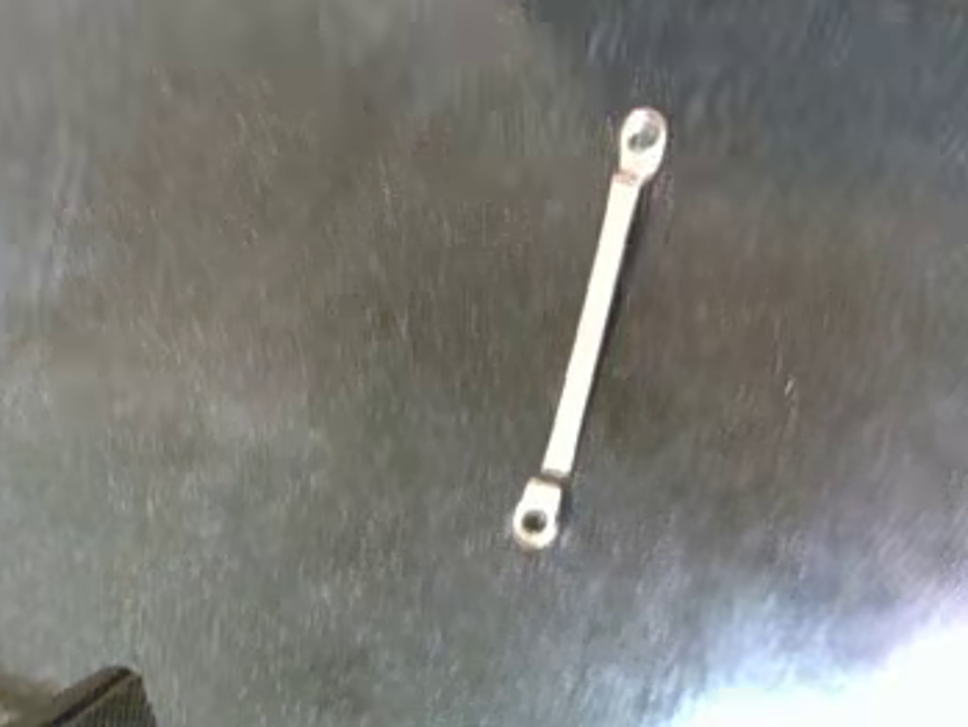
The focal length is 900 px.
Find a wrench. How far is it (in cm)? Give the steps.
Position in the image: (644, 126)
Endpoints: (529, 547), (651, 109)
Span in pixels = √((651 - 529)² + (547 - 109)²) = 455 px
True span ≈ 20.7 cm
Distance from the camera = focal length · true span / span in pixels = 900 · 20.7 / 455 = 40.9 cm
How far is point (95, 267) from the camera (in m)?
0.48
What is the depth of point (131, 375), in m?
0.46
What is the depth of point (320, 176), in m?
0.45
